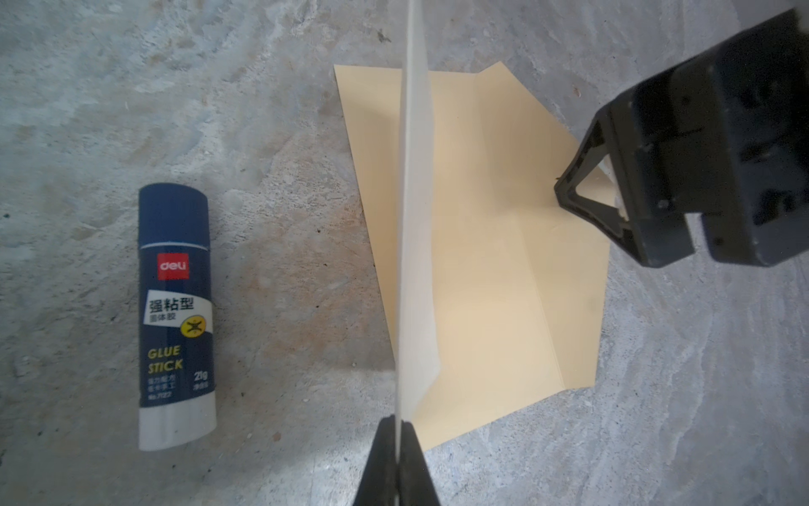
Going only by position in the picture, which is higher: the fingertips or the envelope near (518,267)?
the envelope near (518,267)
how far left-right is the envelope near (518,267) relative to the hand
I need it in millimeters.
right: 89 mm
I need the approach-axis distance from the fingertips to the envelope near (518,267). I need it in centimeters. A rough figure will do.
roughly 11 cm
